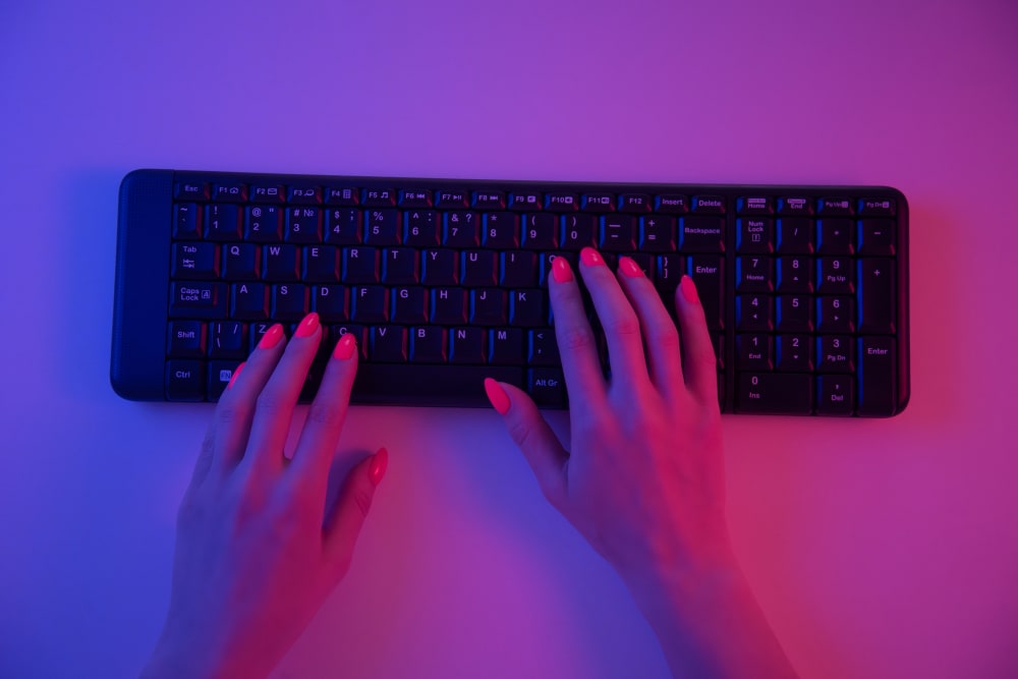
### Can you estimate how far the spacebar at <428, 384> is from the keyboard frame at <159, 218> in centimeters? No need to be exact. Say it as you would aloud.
fifteen centimetres

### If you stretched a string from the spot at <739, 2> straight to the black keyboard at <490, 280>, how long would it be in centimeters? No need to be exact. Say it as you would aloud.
twenty centimetres

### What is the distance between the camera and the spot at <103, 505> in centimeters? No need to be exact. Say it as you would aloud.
thirty-five centimetres

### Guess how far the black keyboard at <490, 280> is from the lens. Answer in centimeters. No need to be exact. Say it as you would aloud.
thirty-four centimetres

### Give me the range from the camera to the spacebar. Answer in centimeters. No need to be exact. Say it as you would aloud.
thirty-four centimetres

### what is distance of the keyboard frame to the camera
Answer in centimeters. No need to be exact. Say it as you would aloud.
thirty-four centimetres

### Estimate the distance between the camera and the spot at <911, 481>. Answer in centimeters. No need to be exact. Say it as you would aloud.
thirty-five centimetres

